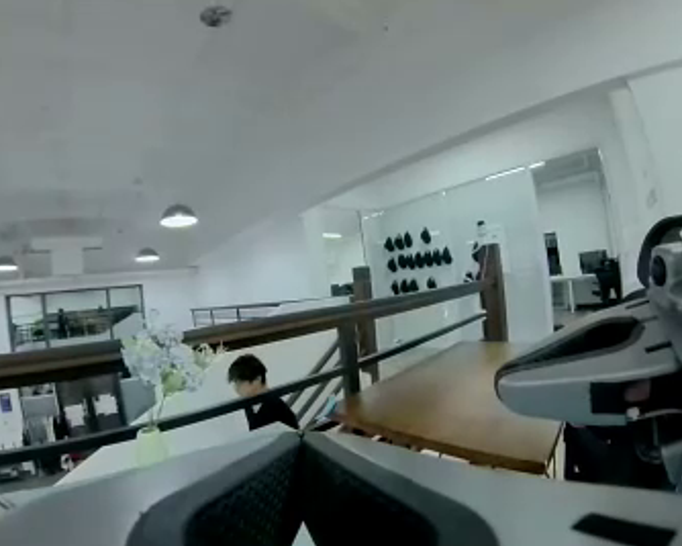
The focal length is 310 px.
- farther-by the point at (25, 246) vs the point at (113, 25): 1.89 m
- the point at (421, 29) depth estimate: 2.28 m
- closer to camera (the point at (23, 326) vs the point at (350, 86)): The point at (350, 86)
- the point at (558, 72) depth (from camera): 1.65 m
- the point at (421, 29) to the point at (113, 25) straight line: 2.59 m
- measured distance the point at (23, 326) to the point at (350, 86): 6.83 m
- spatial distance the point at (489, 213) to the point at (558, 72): 2.25 m
